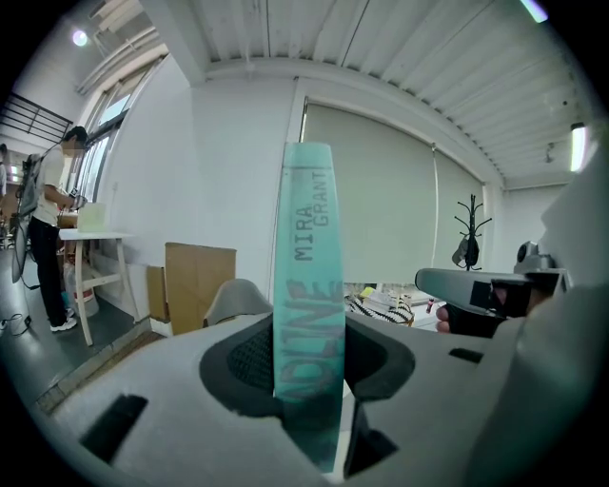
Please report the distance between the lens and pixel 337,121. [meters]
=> Roughly 1.225 meters from the viewpoint.
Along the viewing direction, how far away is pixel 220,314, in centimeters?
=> 86.2 centimeters from the camera.
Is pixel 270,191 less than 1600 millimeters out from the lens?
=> Yes
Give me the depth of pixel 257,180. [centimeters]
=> It's about 100.9 centimeters away.
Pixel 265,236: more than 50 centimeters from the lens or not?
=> Yes
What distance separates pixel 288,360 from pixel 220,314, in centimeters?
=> Estimated: 108.2 centimeters.
